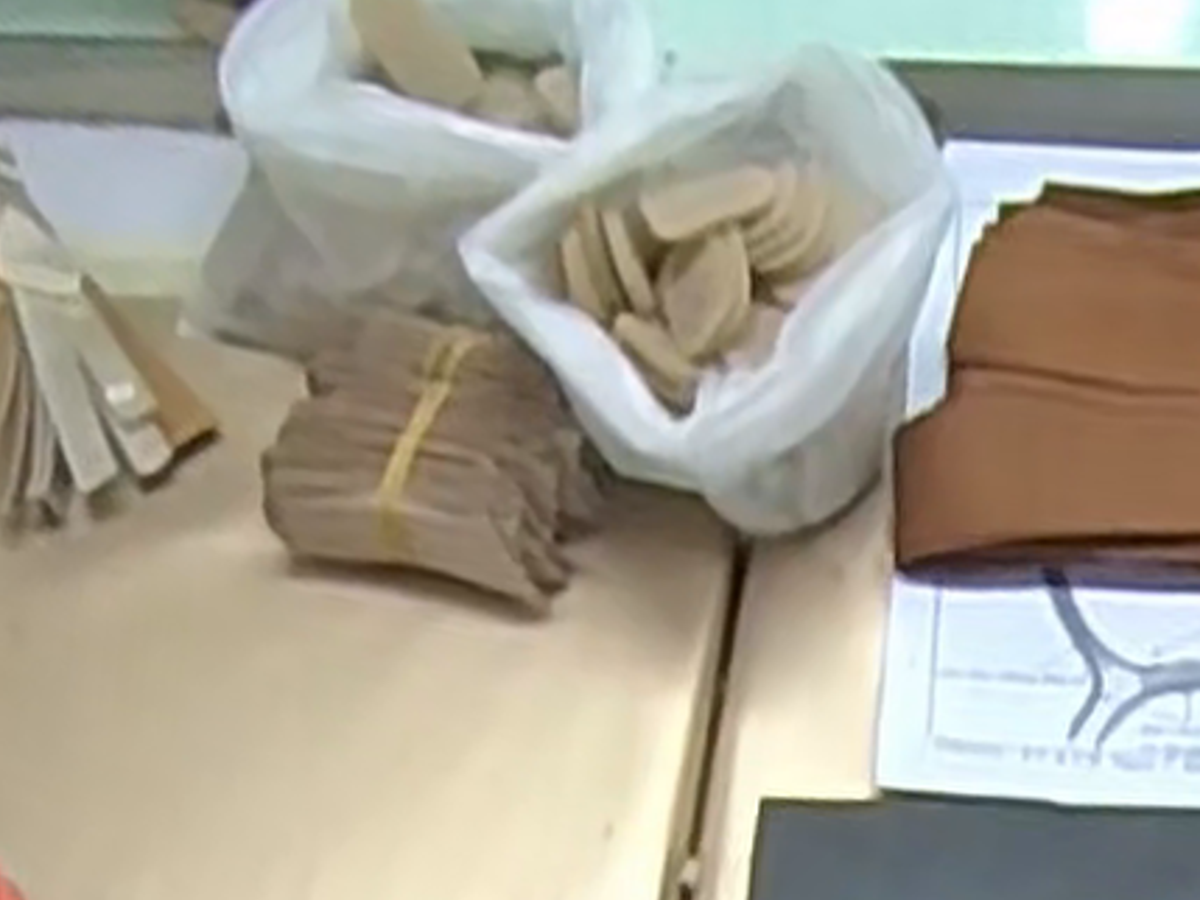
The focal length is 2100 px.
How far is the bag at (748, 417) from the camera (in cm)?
52.5
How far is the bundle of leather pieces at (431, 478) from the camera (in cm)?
53.6
